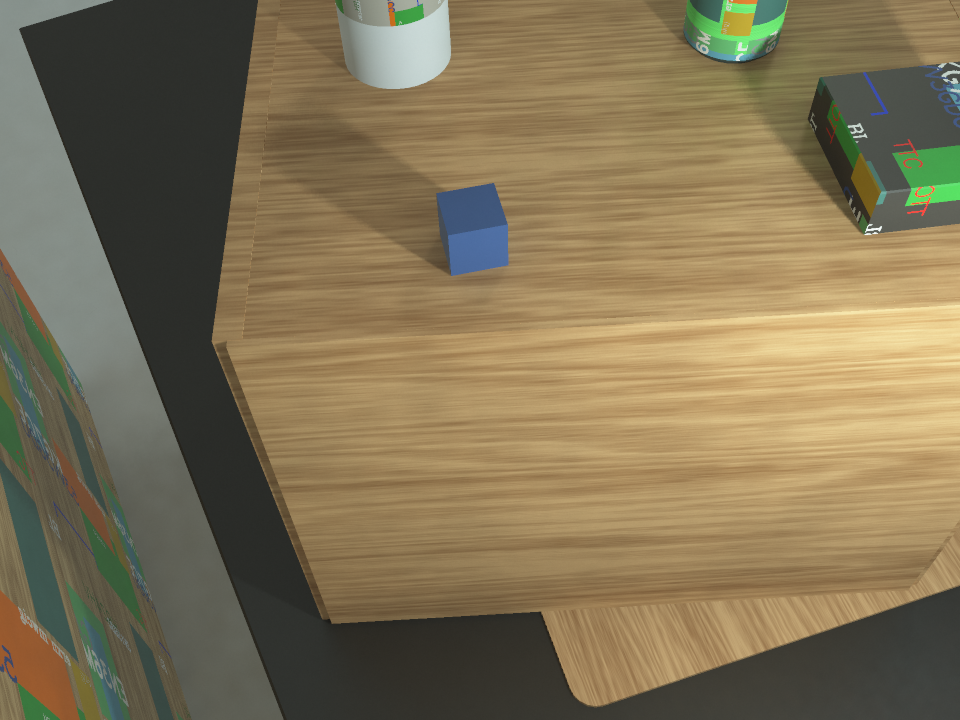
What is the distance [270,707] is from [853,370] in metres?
1.012

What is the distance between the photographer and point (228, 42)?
1.118 metres

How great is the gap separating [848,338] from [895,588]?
1.029ft

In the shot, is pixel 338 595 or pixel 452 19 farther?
pixel 338 595

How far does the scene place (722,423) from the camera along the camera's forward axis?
530 mm

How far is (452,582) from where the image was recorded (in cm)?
67.0

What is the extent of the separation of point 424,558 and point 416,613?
0.281ft

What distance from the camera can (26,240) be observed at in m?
1.796

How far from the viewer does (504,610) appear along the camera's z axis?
711mm

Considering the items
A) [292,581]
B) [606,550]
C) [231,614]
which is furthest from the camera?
[231,614]

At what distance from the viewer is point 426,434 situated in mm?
525

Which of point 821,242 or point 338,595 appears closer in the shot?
point 821,242

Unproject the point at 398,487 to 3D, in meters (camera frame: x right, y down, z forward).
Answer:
(-0.045, 0.070, 0.567)

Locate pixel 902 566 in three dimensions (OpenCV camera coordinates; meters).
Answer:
(0.281, 0.138, 0.684)

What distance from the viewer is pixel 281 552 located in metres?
0.752

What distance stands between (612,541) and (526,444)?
0.131m

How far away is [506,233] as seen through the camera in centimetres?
46.5

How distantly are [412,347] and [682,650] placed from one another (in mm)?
350

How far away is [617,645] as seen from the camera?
700mm

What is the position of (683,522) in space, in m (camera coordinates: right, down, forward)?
(0.122, 0.098, 0.618)

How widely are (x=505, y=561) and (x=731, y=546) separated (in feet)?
0.468

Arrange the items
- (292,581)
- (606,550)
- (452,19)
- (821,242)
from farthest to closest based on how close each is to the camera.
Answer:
(292,581)
(606,550)
(452,19)
(821,242)

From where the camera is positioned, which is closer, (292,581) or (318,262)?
(318,262)
